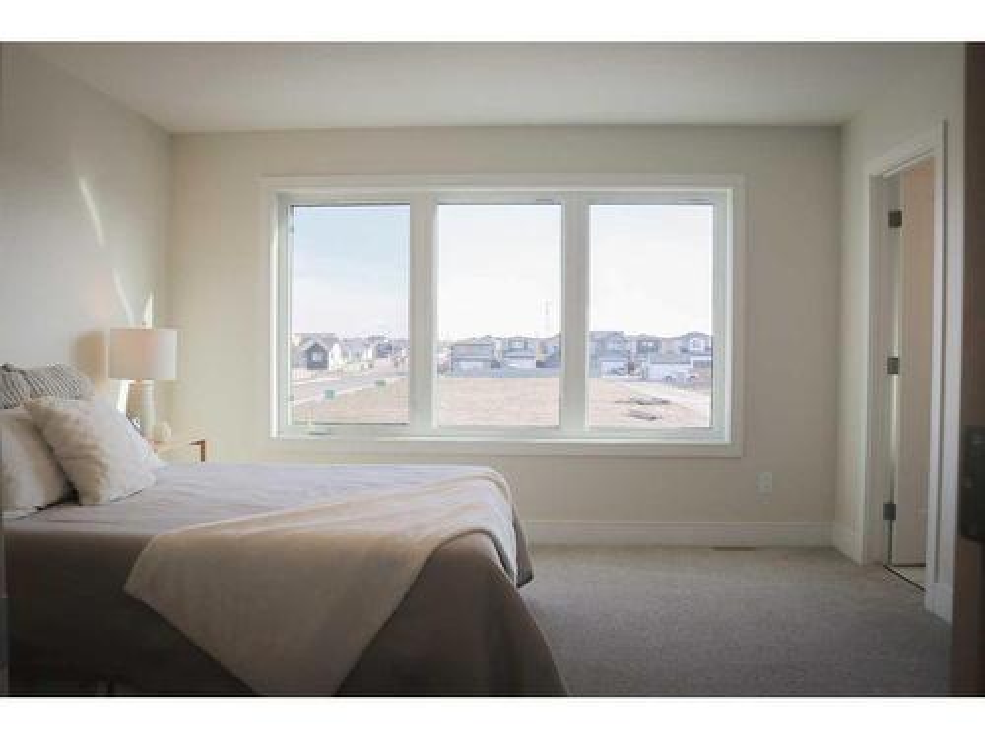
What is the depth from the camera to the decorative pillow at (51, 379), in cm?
282.5
